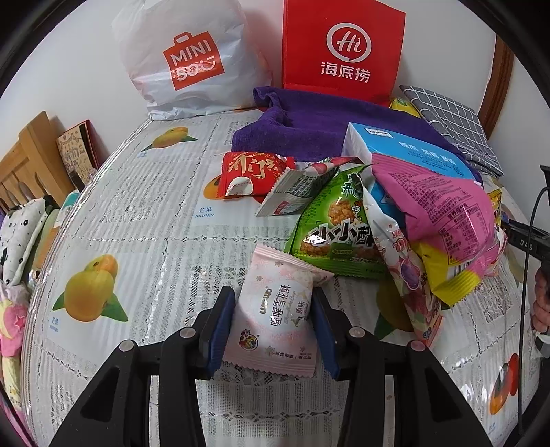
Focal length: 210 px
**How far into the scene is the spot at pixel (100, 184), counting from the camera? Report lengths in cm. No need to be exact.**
Approx. 20 centimeters.

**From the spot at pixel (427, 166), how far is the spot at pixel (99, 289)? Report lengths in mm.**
Approx. 282 millimeters.

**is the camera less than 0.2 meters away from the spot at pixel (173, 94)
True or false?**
False.

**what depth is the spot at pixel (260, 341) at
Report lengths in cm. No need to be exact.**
Approx. 10 centimeters.

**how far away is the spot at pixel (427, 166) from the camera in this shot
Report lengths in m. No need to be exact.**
Approx. 0.13 meters.

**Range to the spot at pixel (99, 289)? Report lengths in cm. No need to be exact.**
Approx. 12 centimeters.

